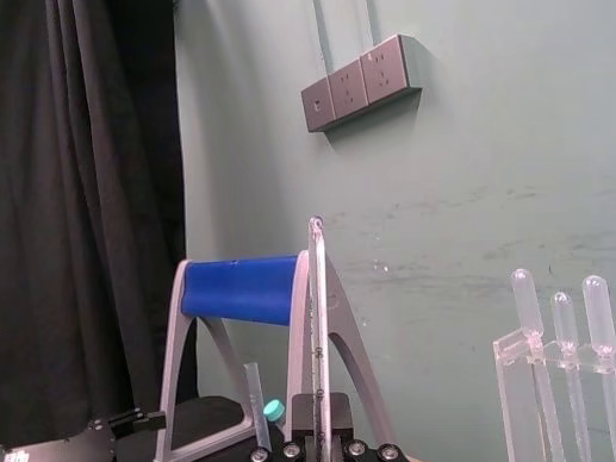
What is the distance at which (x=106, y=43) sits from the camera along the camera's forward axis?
103.7 cm

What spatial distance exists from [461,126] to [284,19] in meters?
0.512

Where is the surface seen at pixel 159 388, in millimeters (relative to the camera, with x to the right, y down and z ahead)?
(-315, 335, 974)

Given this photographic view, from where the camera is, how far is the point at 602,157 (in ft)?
1.898

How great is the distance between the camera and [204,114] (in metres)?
1.359

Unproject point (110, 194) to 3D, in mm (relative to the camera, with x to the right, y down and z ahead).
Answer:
(-427, -78, 996)

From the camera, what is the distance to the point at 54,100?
1183mm

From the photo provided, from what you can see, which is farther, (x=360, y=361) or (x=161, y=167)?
(x=161, y=167)

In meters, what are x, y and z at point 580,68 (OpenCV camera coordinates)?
(0.334, -0.200, 0.586)

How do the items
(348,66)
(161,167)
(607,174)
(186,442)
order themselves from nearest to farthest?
1. (607,174)
2. (186,442)
3. (348,66)
4. (161,167)

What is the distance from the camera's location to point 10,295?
1.138 m

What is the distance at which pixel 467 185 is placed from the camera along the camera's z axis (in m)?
0.729

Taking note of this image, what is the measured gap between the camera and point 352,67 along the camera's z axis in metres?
0.833

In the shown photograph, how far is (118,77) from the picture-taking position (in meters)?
1.044

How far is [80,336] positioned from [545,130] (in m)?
1.116

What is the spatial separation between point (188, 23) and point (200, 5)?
8.7cm

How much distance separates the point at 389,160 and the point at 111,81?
2.110 feet

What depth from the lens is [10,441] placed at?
1123 mm

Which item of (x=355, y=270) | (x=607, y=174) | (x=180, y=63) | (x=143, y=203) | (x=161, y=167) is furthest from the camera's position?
(x=180, y=63)

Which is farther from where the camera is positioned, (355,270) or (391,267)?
(355,270)

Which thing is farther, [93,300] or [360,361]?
[93,300]

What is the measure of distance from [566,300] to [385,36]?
62.0cm

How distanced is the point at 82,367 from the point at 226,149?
679 millimetres
